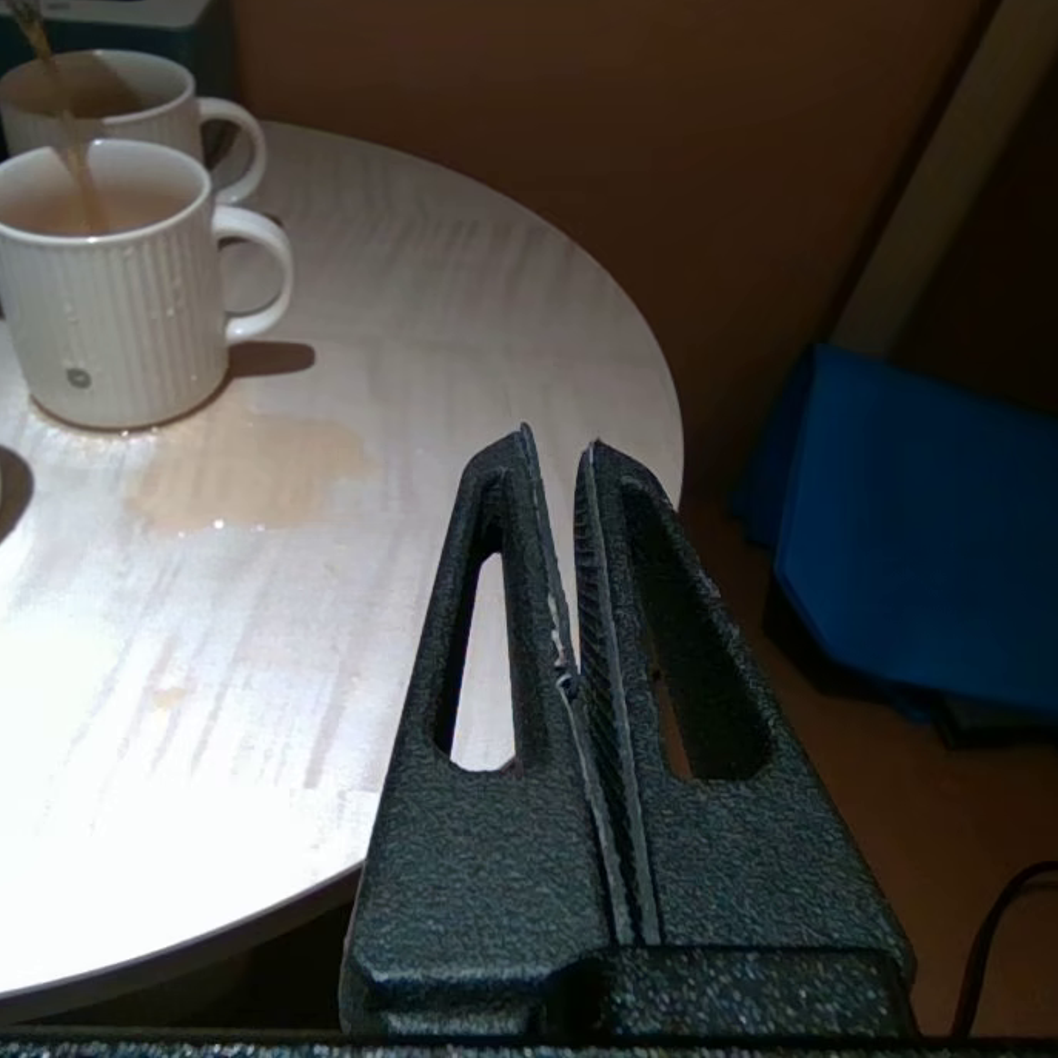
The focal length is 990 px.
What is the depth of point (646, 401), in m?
0.464
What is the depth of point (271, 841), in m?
0.291
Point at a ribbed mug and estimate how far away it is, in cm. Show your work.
Position in the image: (117, 296)
Endpoints: (3, 313), (283, 234)
Span in the image = sqrt((283 - 3)^2 + (313 - 234)^2) = 291 px
Actual span ≈ 11.8 cm
Distance from the camera = focal length * actual span / span in the image = 990 * 11.8 / 291 = 40.1 cm
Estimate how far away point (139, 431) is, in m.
0.431
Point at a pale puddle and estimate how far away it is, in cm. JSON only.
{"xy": [247, 472], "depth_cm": 41.6}
